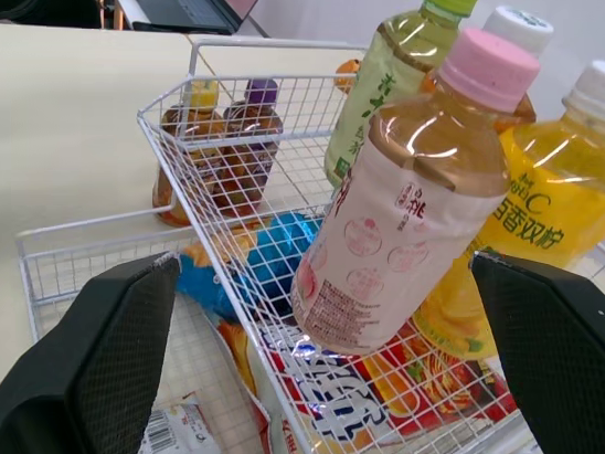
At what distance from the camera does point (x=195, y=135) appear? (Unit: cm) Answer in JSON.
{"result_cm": 36.9}
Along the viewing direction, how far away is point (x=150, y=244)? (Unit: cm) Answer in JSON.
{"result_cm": 43.0}
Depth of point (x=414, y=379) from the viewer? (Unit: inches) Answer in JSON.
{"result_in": 12.8}
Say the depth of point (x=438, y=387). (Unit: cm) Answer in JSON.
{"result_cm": 32.9}
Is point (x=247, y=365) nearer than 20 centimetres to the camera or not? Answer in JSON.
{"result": false}
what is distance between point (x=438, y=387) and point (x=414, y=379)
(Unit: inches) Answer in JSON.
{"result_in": 0.8}
